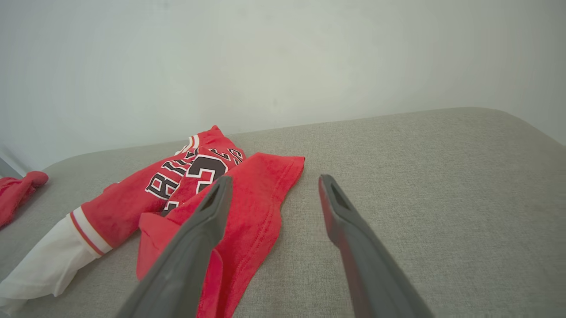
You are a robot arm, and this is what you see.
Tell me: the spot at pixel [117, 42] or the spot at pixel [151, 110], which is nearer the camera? The spot at pixel [117, 42]
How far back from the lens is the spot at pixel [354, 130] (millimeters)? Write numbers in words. Three hundred sixty-one millimetres
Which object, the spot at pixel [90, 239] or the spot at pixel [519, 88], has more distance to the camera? The spot at pixel [519, 88]
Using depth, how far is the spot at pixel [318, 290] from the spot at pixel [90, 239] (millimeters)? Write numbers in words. Two hundred thirty-one millimetres
